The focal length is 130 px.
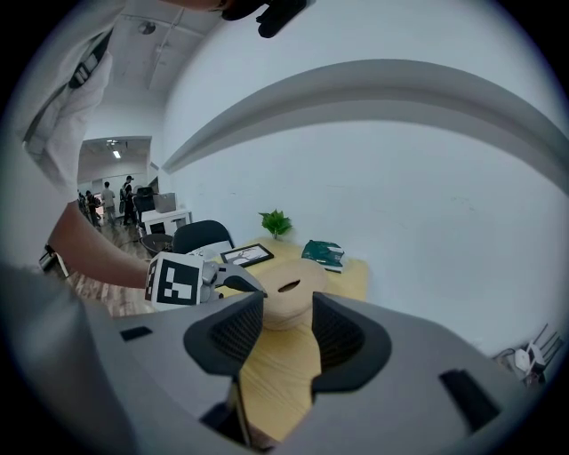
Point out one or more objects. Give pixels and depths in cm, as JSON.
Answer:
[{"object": "box", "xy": [290, 298], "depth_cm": 29.7}]

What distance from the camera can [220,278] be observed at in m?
0.21

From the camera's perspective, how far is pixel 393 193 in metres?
0.43

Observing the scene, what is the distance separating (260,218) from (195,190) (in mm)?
1117

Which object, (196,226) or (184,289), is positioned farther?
(196,226)

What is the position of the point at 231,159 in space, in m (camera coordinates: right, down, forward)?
(-0.406, -0.496, 0.888)

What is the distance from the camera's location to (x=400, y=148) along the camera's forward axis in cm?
37.3

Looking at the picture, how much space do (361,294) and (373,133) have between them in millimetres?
592

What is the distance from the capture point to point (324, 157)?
0.54 m

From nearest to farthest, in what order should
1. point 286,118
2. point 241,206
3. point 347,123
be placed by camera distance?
point 347,123
point 286,118
point 241,206

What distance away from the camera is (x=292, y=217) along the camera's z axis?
2.329 feet

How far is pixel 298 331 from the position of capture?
0.27 metres

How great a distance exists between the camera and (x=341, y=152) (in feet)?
1.64

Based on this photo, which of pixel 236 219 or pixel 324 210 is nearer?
pixel 324 210

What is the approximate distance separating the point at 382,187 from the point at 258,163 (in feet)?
2.19

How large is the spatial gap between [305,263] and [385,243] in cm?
36.9

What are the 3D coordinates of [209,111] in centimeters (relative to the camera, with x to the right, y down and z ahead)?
(-54.5, -81.3, 69.2)

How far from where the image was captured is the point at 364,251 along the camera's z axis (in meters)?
0.54
